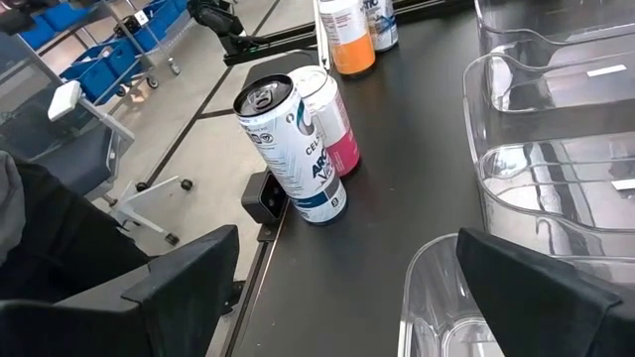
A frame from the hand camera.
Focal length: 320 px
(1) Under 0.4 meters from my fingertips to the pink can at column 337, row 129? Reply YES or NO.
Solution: YES
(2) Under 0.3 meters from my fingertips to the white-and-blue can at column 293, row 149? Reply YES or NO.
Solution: YES
